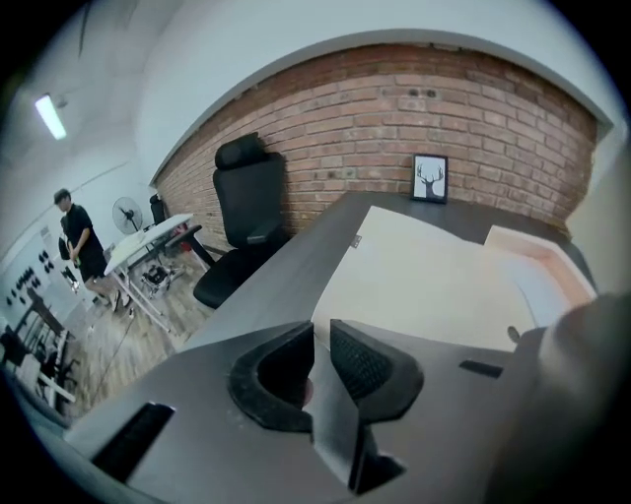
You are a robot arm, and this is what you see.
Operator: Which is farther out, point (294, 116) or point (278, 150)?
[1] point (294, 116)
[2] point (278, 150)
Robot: [2]
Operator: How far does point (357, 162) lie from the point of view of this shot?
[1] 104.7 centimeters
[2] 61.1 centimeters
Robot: [2]
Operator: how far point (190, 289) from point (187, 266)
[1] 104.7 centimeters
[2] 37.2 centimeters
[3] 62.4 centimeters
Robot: [3]
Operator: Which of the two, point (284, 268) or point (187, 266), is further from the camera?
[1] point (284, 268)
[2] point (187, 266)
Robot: [2]
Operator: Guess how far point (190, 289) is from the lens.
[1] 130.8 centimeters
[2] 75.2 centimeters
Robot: [1]
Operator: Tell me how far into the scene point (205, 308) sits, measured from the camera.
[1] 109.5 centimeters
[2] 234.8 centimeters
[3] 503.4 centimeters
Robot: [1]
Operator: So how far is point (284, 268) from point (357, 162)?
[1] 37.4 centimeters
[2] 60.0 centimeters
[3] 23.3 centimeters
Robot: [2]
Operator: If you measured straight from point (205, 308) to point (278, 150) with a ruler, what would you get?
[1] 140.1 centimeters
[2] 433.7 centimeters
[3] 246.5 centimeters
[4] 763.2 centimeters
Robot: [1]
